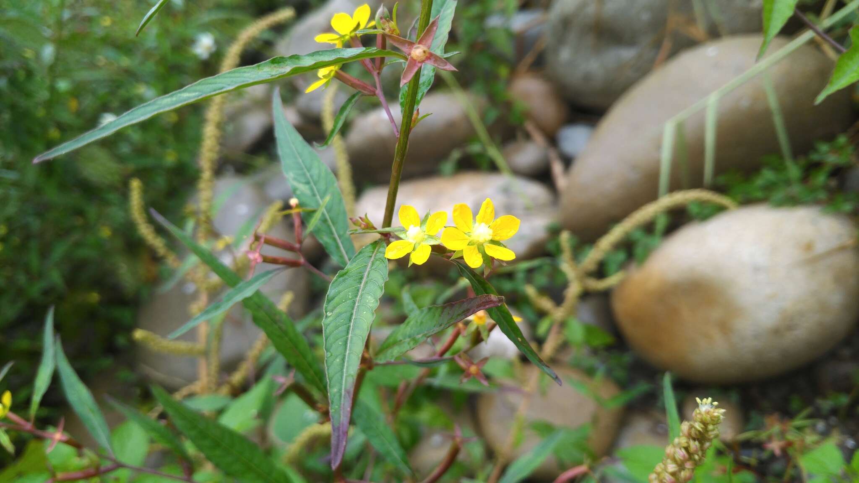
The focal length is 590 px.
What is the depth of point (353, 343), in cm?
10.3
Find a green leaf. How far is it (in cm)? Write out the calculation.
Location: (218, 89)
Opposite edges: (32, 161), (401, 55)
Size in pixels = √((401 − 32)² + (161 − 55)²) = 384 px
Real size ≈ 6.8 cm
Distance = focal length × real size / size in pixels = 590 × 6.8 / 384 = 10.4 cm
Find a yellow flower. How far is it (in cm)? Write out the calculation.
Location: (480, 234)
Opposite edges: (441, 232), (514, 234)
Size in pixels = √((514 − 441)² + (234 − 232)²) = 73 px
Real size ≈ 1.5 cm
Distance = focal length × real size / size in pixels = 590 × 1.5 / 73 = 12.1 cm
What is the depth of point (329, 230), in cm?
15.1
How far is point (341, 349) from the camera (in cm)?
10.2
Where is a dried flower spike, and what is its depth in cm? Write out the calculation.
Location: (690, 444)
Opposite edges: (664, 482), (718, 403)
Size in pixels = √((718 − 664)² + (482 − 403)²) = 96 px
Real size ≈ 1.9 cm
Distance = focal length × real size / size in pixels = 590 × 1.9 / 96 = 11.7 cm
